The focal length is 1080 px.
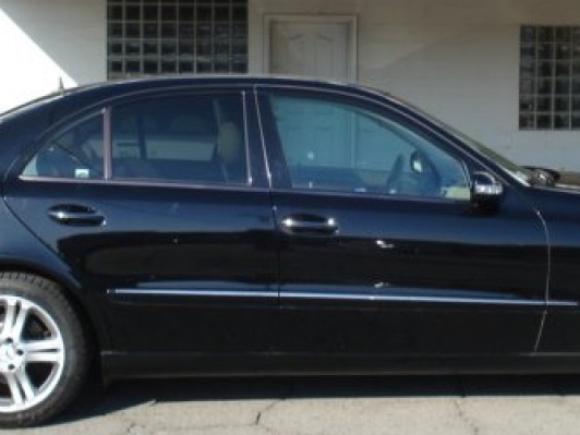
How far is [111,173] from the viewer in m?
4.85

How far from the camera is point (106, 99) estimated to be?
4.94 m

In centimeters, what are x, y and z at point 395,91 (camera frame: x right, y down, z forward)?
(116, -139, 1183)

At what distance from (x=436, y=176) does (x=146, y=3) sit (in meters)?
7.53

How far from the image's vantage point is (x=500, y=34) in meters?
11.7

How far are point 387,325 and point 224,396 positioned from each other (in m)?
1.02

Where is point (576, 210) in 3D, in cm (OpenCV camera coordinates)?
(130, -3, 487)

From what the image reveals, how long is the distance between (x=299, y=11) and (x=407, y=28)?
1.19 metres

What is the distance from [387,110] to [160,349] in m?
1.48

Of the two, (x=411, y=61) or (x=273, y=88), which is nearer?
(x=273, y=88)

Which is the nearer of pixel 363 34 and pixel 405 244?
pixel 405 244

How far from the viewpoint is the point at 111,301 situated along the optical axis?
4.75 m

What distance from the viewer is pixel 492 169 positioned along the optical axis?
4892 millimetres

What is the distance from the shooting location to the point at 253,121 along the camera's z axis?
194 inches

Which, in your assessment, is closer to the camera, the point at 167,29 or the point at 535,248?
the point at 535,248

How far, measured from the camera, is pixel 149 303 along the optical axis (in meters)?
4.75

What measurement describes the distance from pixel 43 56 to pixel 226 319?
780 centimetres

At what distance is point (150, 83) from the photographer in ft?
16.4

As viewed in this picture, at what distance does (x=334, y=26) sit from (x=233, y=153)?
7.15 m

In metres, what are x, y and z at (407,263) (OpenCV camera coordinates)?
(0.52, 0.20, 4.76)

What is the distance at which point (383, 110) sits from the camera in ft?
16.3
